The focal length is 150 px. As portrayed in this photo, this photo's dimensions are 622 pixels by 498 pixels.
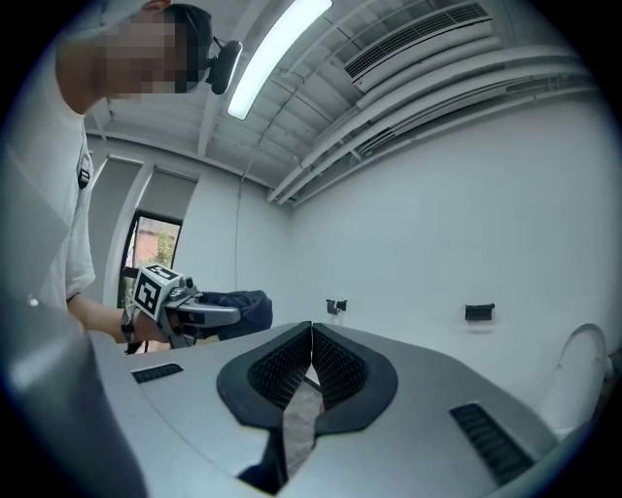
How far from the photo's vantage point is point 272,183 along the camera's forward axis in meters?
2.047

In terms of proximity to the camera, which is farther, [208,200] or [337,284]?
[208,200]

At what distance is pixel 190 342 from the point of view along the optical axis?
0.187 meters

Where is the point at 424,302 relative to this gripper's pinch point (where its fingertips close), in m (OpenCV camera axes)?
(0.762, 0.287, 0.720)

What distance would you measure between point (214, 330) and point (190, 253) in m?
1.735

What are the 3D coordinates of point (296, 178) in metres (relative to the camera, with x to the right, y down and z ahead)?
(-0.224, -1.052, 1.939)

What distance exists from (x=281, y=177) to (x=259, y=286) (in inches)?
65.61

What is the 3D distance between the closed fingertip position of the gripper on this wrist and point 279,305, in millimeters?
2102

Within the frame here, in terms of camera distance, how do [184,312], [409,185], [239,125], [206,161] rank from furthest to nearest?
[206,161], [239,125], [409,185], [184,312]

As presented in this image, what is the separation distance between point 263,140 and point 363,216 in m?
1.491

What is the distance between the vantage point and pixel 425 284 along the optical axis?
852 millimetres

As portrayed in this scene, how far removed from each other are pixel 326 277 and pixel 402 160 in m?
1.412

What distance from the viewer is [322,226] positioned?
179.7cm

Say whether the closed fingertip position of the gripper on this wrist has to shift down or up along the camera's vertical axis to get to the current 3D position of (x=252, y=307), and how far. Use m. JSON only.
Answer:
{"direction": "down", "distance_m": 0.036}

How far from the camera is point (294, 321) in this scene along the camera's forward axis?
5.943 ft

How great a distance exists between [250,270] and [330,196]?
142.6 centimetres

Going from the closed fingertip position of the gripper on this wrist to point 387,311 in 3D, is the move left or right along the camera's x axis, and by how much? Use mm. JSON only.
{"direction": "right", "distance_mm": 579}

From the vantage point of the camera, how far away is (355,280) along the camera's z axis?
4.256ft

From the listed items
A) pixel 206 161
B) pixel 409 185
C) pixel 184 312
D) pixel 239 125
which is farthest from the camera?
pixel 206 161

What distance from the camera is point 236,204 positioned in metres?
1.865

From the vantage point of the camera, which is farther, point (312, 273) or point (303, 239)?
point (303, 239)

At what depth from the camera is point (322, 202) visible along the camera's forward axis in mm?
1891

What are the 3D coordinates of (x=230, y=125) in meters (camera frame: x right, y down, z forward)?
(-0.933, -1.446, 1.233)

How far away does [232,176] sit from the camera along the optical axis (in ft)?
6.139

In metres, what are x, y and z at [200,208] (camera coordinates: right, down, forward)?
(-1.410, -0.556, 1.545)

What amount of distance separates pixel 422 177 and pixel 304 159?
3.754 ft

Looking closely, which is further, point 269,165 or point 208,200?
point 269,165
